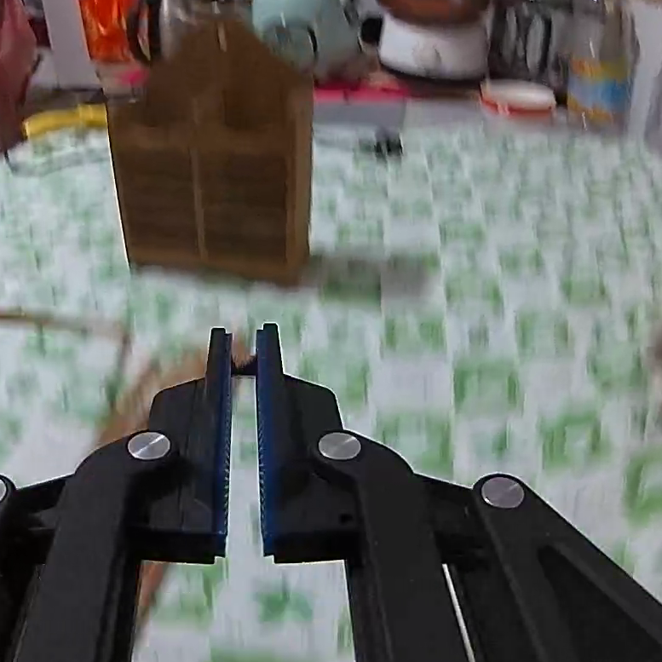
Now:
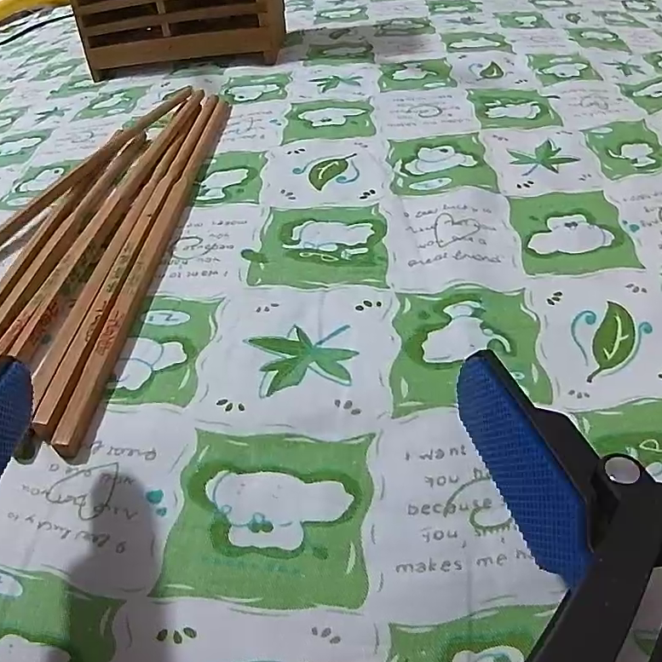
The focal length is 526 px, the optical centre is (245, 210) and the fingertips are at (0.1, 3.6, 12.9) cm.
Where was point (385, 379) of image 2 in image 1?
[335, 624]
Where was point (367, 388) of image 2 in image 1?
[323, 627]
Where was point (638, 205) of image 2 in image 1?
[559, 500]
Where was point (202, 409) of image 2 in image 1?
[217, 630]
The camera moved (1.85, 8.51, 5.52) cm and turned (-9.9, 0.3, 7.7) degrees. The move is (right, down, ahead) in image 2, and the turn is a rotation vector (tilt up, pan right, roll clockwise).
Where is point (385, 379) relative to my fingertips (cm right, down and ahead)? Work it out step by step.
In image 1: (335, 624)
Lens distortion: too large to triangulate
Depth by eye ≈ 12.8 cm
Right of the camera ≈ 3.6 cm
Down from the camera ≈ 4.4 cm
From the fingertips = (right, down, depth) − fingertips = (3.6, 4.4, 12.8) − (0.1, 3.6, 12.9) = (3.5, 0.8, -0.1) cm
Between the fingers? maybe
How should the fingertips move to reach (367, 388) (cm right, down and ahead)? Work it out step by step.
In image 1: (323, 627)
Lens distortion: too large to triangulate
Depth by eye ≈ 12.7 cm
Right of the camera ≈ 3.1 cm
Down from the camera ≈ 4.6 cm
From the fingertips = (right, down, depth) − fingertips = (3.1, 4.6, 12.7) − (0.1, 3.6, 12.9) = (3.0, 1.0, -0.2) cm
Between the fingers? maybe
